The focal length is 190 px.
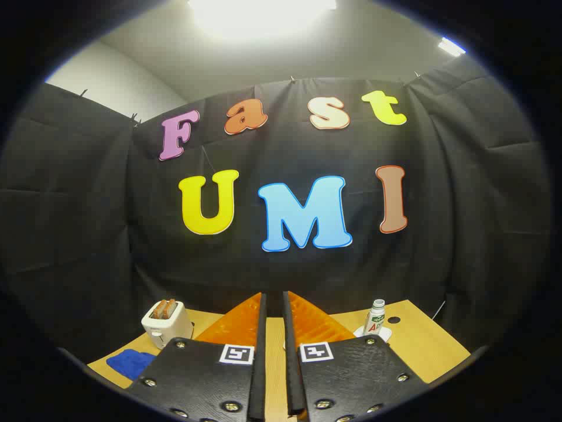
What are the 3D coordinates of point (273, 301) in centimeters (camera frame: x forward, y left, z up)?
(77.9, 3.0, -46.8)

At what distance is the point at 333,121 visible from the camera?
0.809 m

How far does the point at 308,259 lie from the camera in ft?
2.526

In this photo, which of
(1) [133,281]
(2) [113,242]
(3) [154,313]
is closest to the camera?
(3) [154,313]

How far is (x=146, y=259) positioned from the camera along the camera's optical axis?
33.30 inches

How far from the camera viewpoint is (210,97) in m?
0.893

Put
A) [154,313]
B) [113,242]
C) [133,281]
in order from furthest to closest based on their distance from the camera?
[133,281] → [113,242] → [154,313]

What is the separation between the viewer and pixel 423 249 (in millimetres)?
707

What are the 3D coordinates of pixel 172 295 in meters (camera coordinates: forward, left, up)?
(0.819, 0.580, -0.518)

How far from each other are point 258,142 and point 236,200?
0.328m

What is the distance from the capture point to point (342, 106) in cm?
80.7

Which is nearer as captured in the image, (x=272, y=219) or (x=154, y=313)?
(x=154, y=313)

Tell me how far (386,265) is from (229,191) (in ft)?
2.637

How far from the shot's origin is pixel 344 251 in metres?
0.759

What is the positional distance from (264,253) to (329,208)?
0.343m

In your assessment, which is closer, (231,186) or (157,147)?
(231,186)

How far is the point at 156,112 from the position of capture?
1.371m

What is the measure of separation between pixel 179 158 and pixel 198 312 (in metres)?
0.920

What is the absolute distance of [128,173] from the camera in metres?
0.912

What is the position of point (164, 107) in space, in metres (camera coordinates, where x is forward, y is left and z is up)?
(1.490, 1.235, 1.302)

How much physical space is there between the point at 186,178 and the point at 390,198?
0.964 meters

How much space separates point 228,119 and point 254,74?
137.6cm

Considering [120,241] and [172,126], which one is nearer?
[120,241]
